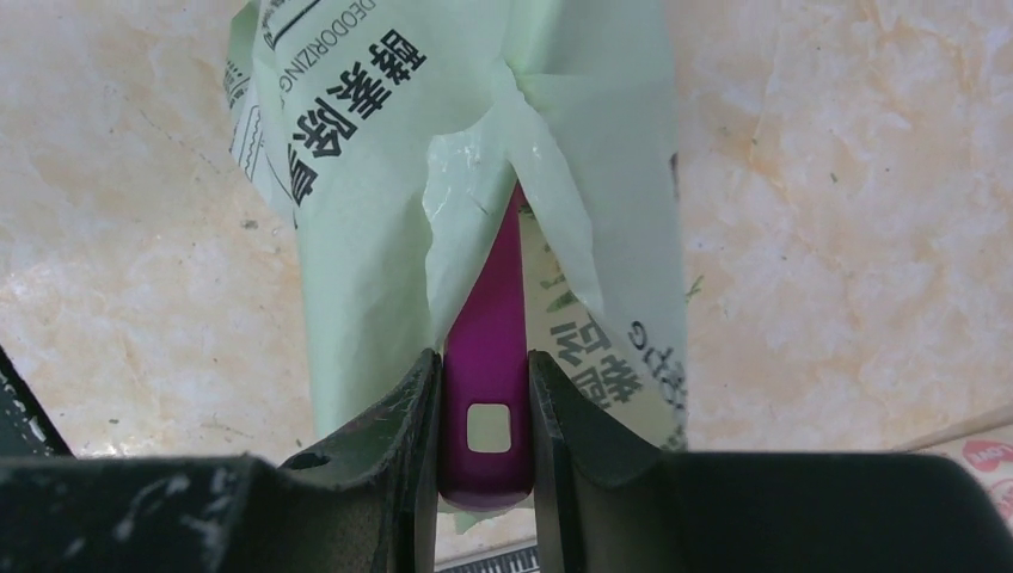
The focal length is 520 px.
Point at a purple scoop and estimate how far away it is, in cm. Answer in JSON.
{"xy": [483, 480], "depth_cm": 11.5}
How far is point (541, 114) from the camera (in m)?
0.106
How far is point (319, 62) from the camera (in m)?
0.116
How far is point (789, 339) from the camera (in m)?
0.330
